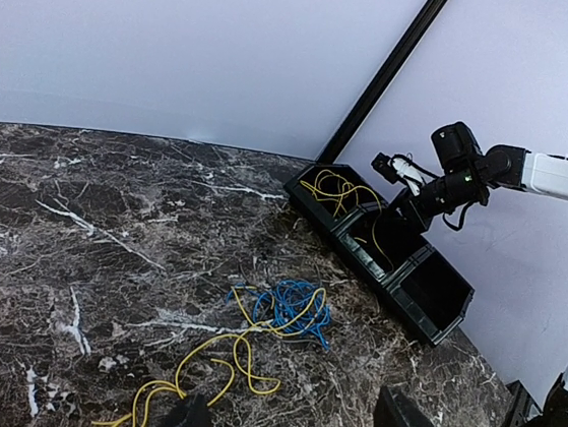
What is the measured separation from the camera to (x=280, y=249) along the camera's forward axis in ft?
1.650

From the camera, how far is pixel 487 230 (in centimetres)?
64.8

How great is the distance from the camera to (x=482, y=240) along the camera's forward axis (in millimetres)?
656

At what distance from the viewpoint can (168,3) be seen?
1.437 ft

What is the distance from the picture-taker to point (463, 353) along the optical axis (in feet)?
1.781

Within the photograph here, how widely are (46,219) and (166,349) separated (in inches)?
7.52

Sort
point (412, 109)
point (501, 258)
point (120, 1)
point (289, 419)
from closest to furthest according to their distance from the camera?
point (289, 419), point (120, 1), point (501, 258), point (412, 109)

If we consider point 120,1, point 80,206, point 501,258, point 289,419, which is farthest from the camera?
point 501,258

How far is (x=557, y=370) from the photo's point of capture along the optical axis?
0.514 metres

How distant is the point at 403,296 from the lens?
1.630 feet

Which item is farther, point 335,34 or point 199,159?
point 335,34

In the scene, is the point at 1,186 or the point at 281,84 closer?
the point at 1,186

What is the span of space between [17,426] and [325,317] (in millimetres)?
364

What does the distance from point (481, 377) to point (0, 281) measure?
70.3 cm

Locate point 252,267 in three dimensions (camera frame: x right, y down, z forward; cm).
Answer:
(-4.0, 6.9, 44.0)

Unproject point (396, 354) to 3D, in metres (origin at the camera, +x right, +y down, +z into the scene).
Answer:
(0.160, 0.198, 0.448)

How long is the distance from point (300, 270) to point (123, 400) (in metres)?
0.307

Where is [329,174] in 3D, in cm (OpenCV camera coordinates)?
(8.8, -7.5, 66.7)

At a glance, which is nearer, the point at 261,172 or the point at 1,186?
the point at 1,186

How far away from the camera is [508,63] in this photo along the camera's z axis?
0.601 meters

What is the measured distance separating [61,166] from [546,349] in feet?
2.970

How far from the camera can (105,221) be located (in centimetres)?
36.2

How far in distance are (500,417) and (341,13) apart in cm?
80.8
